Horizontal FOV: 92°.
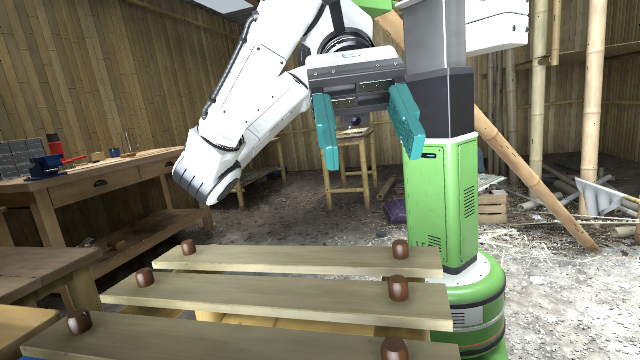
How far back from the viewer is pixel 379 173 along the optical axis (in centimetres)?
471.9

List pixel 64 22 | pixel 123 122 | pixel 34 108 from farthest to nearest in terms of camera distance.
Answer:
pixel 123 122, pixel 64 22, pixel 34 108

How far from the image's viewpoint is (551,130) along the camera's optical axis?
451.5 centimetres

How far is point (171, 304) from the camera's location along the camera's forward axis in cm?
26.8

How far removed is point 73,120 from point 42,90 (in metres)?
0.29

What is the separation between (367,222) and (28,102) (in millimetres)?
2812

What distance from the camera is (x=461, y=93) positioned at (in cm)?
89.4

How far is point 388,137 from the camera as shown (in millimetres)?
5174

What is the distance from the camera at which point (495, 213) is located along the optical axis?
2.68m

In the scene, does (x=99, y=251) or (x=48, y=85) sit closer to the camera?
(x=99, y=251)

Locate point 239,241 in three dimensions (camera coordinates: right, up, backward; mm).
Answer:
(-731, -558, -2792)

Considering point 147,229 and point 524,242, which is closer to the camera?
point 524,242

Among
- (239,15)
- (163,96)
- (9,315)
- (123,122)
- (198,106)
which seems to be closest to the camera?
(9,315)

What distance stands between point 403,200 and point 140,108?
2824mm

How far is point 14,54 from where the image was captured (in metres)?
2.19

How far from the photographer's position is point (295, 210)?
11.368 feet

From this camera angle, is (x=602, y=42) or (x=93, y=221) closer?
(x=602, y=42)

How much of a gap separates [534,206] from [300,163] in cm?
382.6

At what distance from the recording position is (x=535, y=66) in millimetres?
2611

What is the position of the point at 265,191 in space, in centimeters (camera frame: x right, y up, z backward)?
(-79.8, -16.8, -450.5)

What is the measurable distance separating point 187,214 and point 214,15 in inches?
124.86

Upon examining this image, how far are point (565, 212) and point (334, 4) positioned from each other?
6.454 ft

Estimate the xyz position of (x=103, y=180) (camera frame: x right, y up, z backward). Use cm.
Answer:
(-148.2, -0.3, -210.6)
